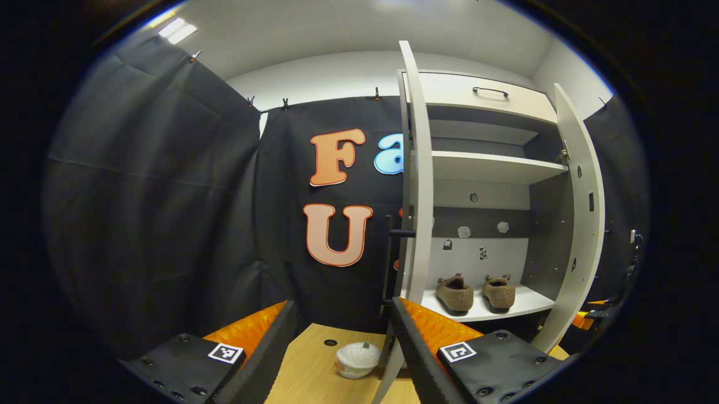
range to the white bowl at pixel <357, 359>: 36.4 centimeters
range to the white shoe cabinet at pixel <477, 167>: 50.1 centimeters
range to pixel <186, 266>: 46.8 centimeters
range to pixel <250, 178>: 80.1 centimeters
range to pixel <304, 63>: 165.1 centimeters
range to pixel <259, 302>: 70.5 centimeters
